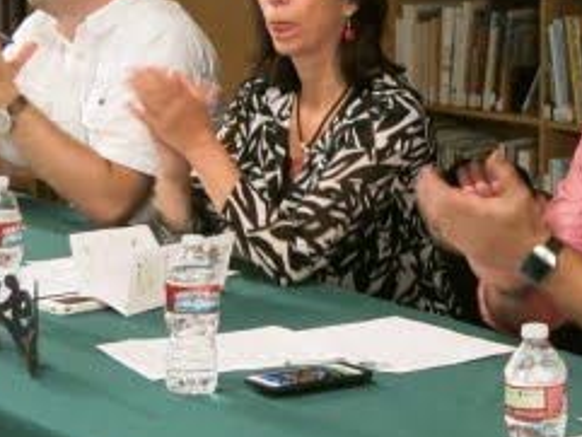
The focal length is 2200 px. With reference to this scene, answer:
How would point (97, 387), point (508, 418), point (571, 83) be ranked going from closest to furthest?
point (508, 418) < point (97, 387) < point (571, 83)

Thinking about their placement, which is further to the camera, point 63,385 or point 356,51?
point 356,51

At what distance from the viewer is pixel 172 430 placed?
105 inches

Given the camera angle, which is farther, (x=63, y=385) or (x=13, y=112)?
(x=13, y=112)

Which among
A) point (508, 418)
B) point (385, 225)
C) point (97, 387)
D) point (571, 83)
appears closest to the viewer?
point (508, 418)

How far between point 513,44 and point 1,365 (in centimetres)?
313

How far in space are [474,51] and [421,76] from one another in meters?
0.18

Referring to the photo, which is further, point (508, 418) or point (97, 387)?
point (97, 387)

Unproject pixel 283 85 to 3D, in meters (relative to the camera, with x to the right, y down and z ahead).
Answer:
(-0.01, -0.23, 3.86)

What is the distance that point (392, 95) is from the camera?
365 cm

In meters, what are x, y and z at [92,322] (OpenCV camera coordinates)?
(-0.29, 0.15, 3.26)

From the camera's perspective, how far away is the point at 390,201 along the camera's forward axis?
3.59m

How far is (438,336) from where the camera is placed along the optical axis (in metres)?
3.12

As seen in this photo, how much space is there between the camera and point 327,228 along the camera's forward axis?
3482 millimetres

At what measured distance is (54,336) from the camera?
10.4ft

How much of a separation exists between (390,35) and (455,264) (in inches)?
102

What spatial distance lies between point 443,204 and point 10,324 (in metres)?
0.62

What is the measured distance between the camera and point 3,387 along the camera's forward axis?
114 inches

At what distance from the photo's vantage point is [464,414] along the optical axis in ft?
8.87

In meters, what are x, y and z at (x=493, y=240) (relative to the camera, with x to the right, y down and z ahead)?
(0.28, 0.03, 3.08)

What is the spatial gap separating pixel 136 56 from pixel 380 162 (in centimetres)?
82

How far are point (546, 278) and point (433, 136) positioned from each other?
673mm

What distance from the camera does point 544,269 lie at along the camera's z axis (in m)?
3.03
